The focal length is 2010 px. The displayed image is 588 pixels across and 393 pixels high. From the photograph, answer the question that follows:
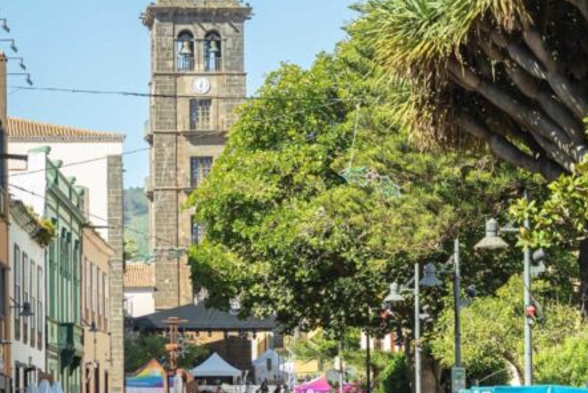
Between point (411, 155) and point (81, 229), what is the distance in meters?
27.8

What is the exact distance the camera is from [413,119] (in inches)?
1104

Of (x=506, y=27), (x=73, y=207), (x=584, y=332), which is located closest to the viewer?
(x=506, y=27)

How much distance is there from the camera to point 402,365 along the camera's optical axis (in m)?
58.6

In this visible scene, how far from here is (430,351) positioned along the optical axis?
4646 cm

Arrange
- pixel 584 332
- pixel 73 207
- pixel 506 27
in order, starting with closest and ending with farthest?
pixel 506 27 < pixel 584 332 < pixel 73 207

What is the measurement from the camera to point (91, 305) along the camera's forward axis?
240ft

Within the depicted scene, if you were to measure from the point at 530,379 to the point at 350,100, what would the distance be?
25.2 metres

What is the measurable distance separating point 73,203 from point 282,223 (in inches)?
618

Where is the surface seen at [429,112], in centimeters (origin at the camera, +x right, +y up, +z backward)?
(187, 116, -2796)

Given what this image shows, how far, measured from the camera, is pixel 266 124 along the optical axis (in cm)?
5629

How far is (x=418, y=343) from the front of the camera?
44.0 m

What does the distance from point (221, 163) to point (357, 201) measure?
11.2 m

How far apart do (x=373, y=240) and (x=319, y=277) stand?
5396mm

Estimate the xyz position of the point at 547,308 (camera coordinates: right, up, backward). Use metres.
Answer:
(5.31, -2.34, -42.21)

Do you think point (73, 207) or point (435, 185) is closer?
point (435, 185)

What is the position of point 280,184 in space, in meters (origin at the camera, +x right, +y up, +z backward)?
(-0.37, 0.32, -53.66)

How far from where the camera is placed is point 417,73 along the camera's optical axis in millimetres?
27051

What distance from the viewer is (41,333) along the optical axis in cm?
5597

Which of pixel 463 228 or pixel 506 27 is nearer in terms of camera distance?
pixel 506 27

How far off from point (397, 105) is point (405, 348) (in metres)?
26.4

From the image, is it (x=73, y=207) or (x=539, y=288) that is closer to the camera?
(x=539, y=288)

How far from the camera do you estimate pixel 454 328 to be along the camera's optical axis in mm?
42584
